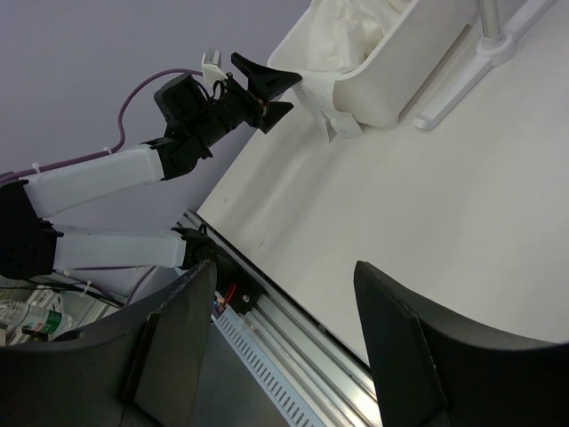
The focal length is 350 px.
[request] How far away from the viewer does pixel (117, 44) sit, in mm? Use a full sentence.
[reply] The distance between the lens and pixel (117, 44) is 713 millimetres.
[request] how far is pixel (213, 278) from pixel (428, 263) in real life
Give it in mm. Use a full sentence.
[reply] The real-world distance between pixel (428, 263) and pixel (213, 278) is approximately 421 millimetres.
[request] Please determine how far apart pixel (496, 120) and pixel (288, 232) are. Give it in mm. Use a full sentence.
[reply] From pixel (496, 120) to pixel (288, 232) it is 398 millimetres.
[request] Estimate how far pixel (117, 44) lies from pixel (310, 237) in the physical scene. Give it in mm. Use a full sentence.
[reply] The straight-line distance between pixel (310, 237) and pixel (117, 44) is 563 millimetres.
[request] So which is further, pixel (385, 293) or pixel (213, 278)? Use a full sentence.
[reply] Comparing how far pixel (385, 293) and pixel (213, 278) are from the camera, the farther is pixel (213, 278).
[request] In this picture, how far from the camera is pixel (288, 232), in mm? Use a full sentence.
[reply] The range from the camera to pixel (288, 232) is 683 millimetres.
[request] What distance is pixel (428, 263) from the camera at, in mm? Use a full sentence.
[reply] From the look of it, pixel (428, 263) is 492 millimetres from the camera.
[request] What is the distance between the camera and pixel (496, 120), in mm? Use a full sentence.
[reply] From the look of it, pixel (496, 120) is 534 millimetres from the camera.
